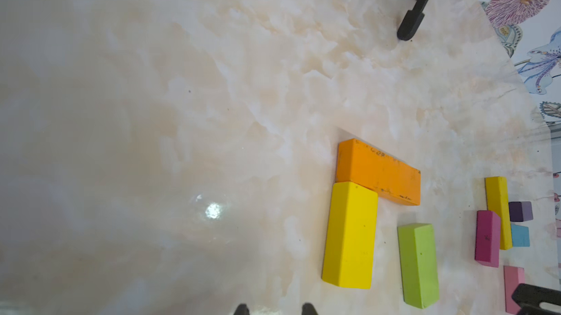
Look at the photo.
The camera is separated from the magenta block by 0.273 metres.
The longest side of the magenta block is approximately 0.063 metres.
